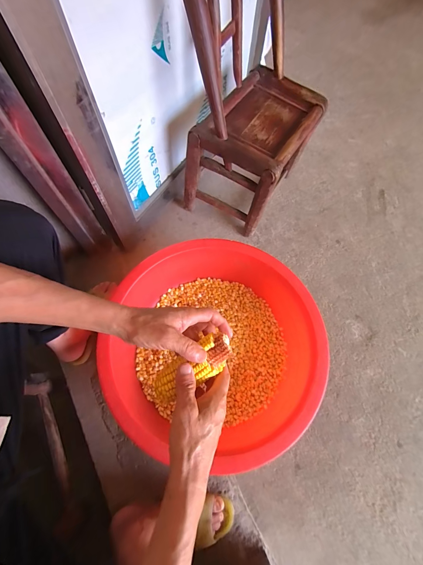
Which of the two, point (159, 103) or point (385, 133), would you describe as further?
point (385, 133)

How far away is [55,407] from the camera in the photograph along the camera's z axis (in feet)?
2.39

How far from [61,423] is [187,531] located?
0.65m

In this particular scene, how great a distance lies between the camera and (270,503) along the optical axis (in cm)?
58.6

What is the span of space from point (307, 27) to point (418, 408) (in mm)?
1871

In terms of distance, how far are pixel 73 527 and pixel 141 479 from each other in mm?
192

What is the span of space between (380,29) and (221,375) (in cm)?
210.9

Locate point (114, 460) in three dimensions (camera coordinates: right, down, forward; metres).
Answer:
(-0.239, 0.436, 0.623)

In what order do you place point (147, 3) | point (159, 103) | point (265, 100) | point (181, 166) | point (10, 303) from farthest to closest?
point (181, 166) → point (265, 100) → point (159, 103) → point (147, 3) → point (10, 303)

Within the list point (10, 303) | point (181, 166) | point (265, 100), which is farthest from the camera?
point (181, 166)

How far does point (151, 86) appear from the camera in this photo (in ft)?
1.88

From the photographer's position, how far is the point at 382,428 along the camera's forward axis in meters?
0.65

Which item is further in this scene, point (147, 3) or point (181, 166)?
point (181, 166)

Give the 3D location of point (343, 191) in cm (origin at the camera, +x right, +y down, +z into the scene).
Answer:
(49.7, -34.3, 95.7)

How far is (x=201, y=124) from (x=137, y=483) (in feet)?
2.92

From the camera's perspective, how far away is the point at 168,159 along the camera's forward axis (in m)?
0.77

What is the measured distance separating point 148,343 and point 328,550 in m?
0.66

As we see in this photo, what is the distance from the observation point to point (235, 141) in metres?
0.62

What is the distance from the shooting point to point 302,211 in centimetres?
92.3

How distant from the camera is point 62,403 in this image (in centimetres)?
73.8

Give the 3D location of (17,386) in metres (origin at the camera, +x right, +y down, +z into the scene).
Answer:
(-0.300, 0.161, 0.391)

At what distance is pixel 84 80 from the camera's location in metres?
0.43

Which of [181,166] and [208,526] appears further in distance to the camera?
[181,166]
